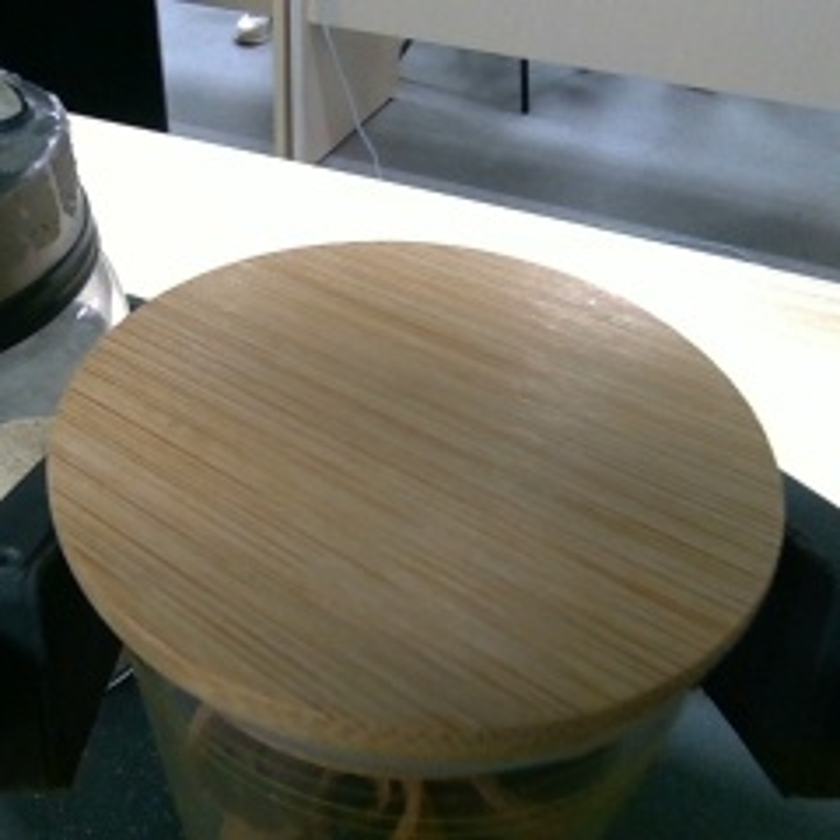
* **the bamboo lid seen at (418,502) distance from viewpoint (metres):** 0.059
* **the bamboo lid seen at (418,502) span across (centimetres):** 5.7
